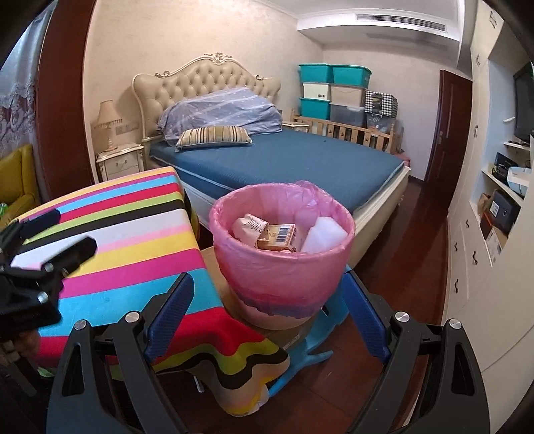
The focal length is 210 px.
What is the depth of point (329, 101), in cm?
267.6
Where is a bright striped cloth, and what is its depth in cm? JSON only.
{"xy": [136, 219], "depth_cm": 32.6}
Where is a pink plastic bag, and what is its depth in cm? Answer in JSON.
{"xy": [286, 283], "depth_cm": 23.9}
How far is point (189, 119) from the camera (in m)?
1.509
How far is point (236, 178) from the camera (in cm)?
88.6
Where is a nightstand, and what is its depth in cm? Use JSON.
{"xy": [125, 160], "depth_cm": 139.8}
